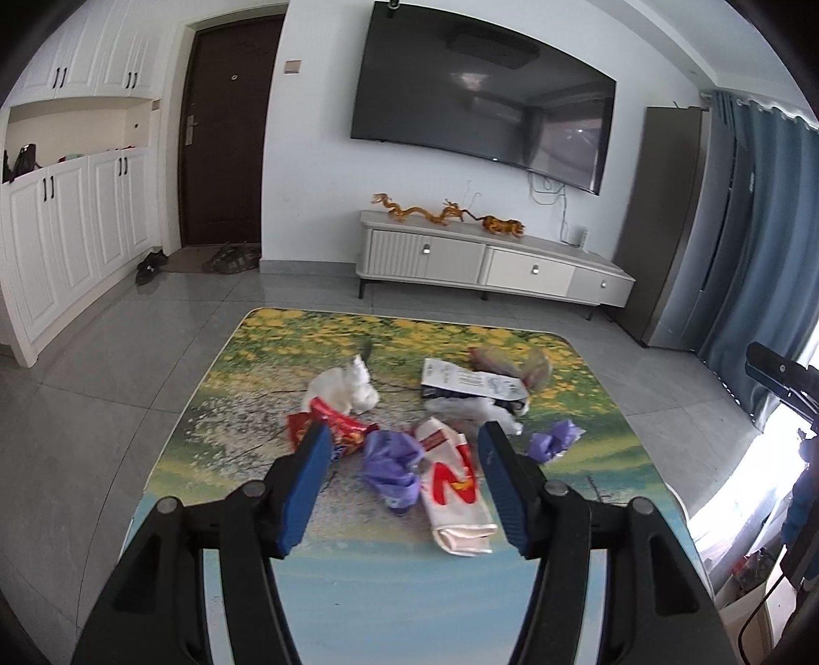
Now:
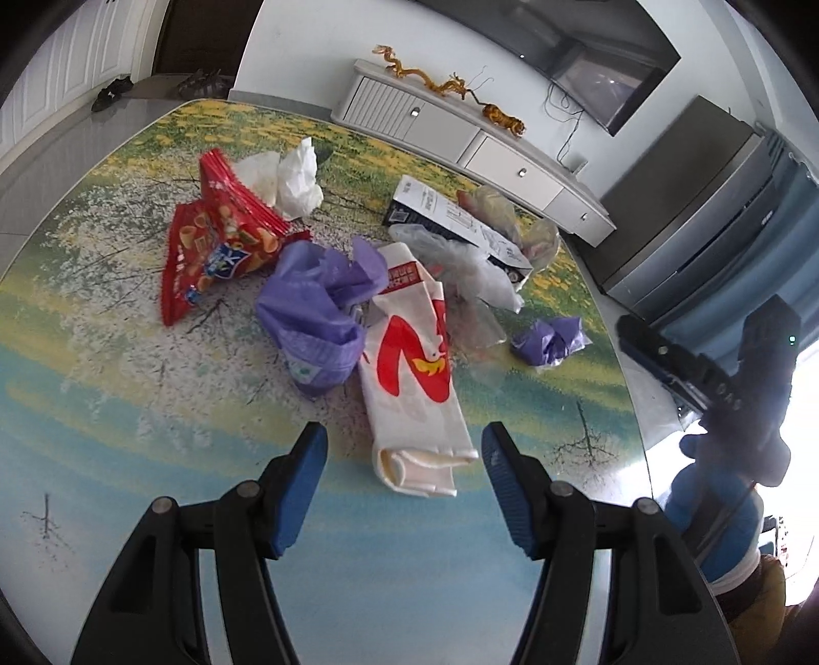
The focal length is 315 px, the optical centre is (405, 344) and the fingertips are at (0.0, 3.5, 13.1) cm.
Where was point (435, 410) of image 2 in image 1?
[469, 507]
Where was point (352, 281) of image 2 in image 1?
[407, 453]
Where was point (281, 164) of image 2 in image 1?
[345, 379]
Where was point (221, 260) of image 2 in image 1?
[334, 453]
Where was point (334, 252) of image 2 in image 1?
[394, 433]
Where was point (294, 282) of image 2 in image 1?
[378, 461]
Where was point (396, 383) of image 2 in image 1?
[443, 498]
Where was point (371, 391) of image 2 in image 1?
[429, 504]
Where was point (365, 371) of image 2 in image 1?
[424, 495]
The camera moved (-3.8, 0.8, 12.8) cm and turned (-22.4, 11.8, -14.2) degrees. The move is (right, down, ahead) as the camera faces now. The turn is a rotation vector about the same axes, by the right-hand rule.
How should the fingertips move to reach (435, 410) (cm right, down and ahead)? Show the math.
In image 1: (469, 507)
Lens distortion: significant, but it mostly cancels in the depth
Without the rotation = (469, 507) rotated by (22.4, -11.8, 14.2) degrees = (377, 373)
Parallax in x = 377 − 435 = -58 px
Pixels from centre = 377 − 405 = -28 px
Depth = (focal length × move right − pixels from centre × move ahead) ÷ parallax = (315 × (-3.8) − (-28) × 12.8) ÷ (-58) = (-1197 − (-358.4)) ÷ (-58) = -838.6 ÷ (-58) = 14.5 cm
Right of the camera = (x − centre x) × depth ÷ focal length = (435 − 405) × 14.5 ÷ 315 = 1.4 cm
Down from the camera = (y − centre y) × depth ÷ focal length = (410 − 344) × 14.5 ÷ 315 = 3.0 cm
Offset = (right, down, depth) − fingertips = (1.4, 3.0, 14.5) − (0.0, 3.5, 13.1) = (1.4, -0.5, 1.4) cm
Between the fingers? maybe
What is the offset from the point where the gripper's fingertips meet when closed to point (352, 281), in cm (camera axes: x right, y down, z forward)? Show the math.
In image 1: (407, 453)
Lens distortion: too large to triangulate
Depth ≈ 12.9 cm
Right of the camera = (x − centre x) × depth ÷ focal length = (352 − 405) × 12.9 ÷ 315 = -2.2 cm
Down from the camera = (y − centre y) × depth ÷ focal length = (281 − 344) × 12.9 ÷ 315 = -2.6 cm
Offset = (right, down, depth) − fingertips = (-2.2, -2.6, 12.9) − (0.0, 3.5, 13.1) = (-2.2, -6.1, -0.2) cm
Between the fingers? no
